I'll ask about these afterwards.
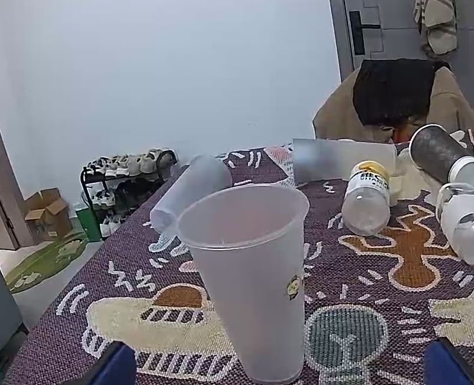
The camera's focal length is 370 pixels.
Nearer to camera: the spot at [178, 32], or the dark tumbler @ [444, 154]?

Should be the dark tumbler @ [444, 154].

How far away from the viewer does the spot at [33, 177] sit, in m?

It's about 2.70m away.

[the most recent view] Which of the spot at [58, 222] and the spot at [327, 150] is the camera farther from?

Looks like the spot at [58, 222].

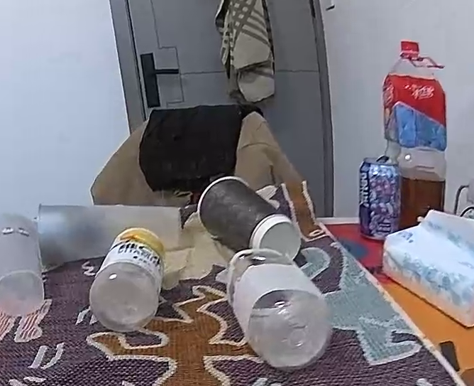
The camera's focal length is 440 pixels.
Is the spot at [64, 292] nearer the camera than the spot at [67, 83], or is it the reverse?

The spot at [64, 292] is closest.

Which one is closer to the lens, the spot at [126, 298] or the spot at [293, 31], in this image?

Looks like the spot at [126, 298].

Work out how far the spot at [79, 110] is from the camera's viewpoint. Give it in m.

About 1.80m from the camera.

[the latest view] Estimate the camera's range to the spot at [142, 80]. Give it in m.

That's 1.82m.

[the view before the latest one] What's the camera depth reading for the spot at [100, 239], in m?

Maybe 2.43m.

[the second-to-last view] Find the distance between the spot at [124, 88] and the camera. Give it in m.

I'd say 2.18m.

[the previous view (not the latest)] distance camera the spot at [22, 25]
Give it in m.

That's 2.15m.

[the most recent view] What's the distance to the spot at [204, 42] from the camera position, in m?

1.84m.

